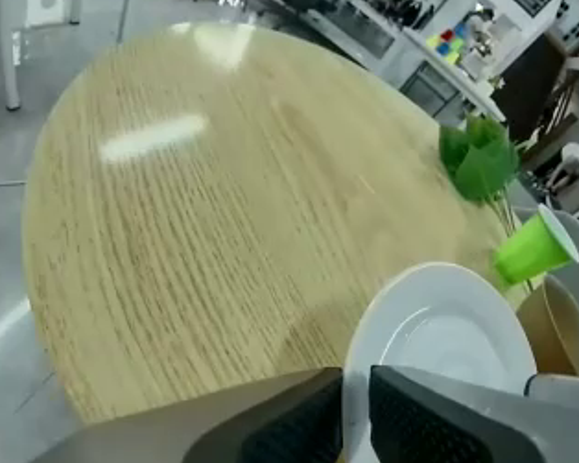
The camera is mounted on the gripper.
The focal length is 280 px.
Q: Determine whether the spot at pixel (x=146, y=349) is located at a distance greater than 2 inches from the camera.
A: yes
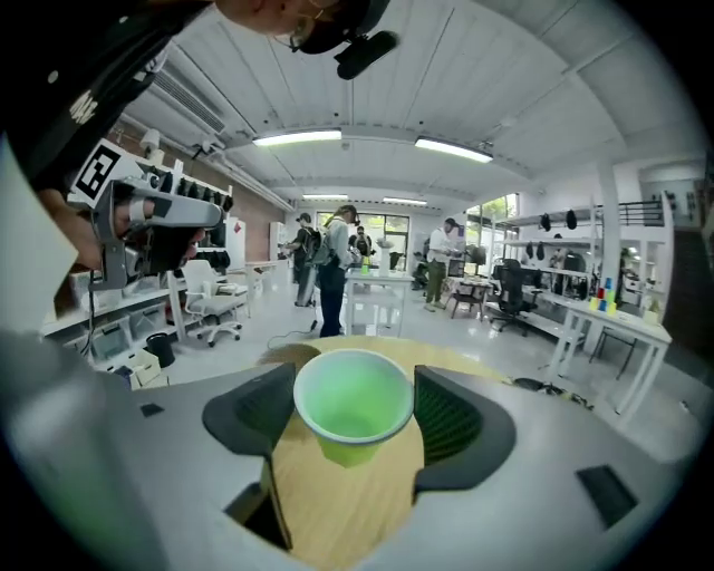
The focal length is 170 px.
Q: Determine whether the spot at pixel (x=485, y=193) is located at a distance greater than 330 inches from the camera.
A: no
